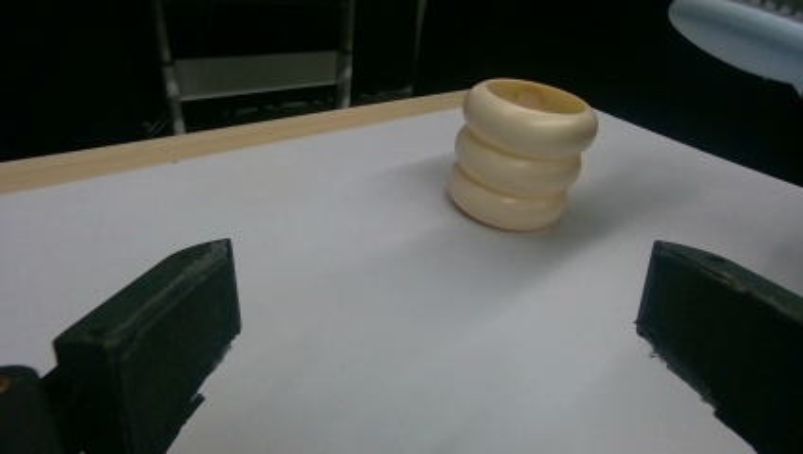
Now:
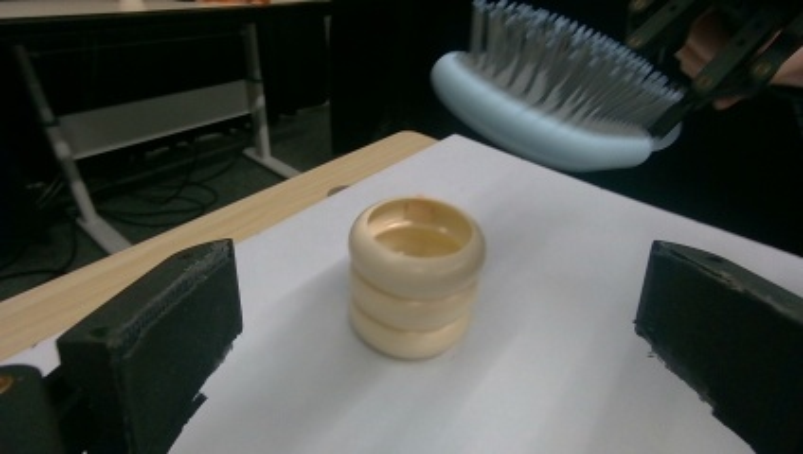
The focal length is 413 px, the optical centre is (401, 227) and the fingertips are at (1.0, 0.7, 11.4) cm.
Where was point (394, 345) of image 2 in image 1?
[487, 209]
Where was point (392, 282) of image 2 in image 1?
[504, 135]
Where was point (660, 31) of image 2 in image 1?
out of view
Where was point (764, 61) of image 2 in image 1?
out of view
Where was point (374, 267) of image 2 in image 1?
[490, 120]
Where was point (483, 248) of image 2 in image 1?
[593, 124]
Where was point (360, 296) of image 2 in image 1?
[466, 158]
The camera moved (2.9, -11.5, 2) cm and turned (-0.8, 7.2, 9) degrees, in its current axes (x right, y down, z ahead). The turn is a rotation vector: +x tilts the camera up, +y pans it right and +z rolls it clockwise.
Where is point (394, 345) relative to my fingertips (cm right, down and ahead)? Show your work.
In image 1: (487, 209)
Lens distortion: small
Without the rotation = (487, 209) rotated by (0.8, -7.2, -9) degrees = (430, 195)
Parallax in y = 195 - 345 = -150 px
Pixels from centre = 195 - 227 = -32 px
Depth = (focal length · move down - pixels from centre · move ahead) / parallax = (413 · (-11.5) - (-32) · 2) / (-150) = (-4749.5 - (-64)) / (-150) = -4685.5 / (-150) = 31.2 cm
Right of the camera = (x - centre x) · depth / focal length = (394 - 401) · 31.2 / 413 = -0.5 cm
Down from the camera = (y - centre y) · depth / focal length = (345 - 227) · 31.2 / 413 = 8.9 cm
From the fingertips = (right, down, depth) - fingertips = (-0.5, 8.9, 31.2) - (1.0, 0.7, 11.4) = (-1.5, 8.2, 19.8) cm
Between the fingers? no
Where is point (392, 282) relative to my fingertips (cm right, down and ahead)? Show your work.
In image 1: (504, 135)
Lens distortion: small
Without the rotation = (504, 135) rotated by (0.8, -7.2, -9) degrees = (435, 120)
Parallax in y = 120 - 282 = -162 px
Pixels from centre = 120 - 227 = -107 px
Depth = (focal length · move down - pixels from centre · move ahead) / parallax = (413 · (-11.5) - (-107) · 2) / (-162) = (-4749.5 - (-214)) / (-162) = -4535.5 / (-162) = 28.0 cm
Right of the camera = (x - centre x) · depth / focal length = (392 - 401) · 28.0 / 413 = -0.6 cm
Down from the camera = (y - centre y) · depth / focal length = (282 - 227) · 28.0 / 413 = 3.7 cm
From the fingertips = (right, down, depth) - fingertips = (-0.6, 3.7, 28.0) - (1.0, 0.7, 11.4) = (-1.6, 3.0, 16.6) cm
Between the fingers? no
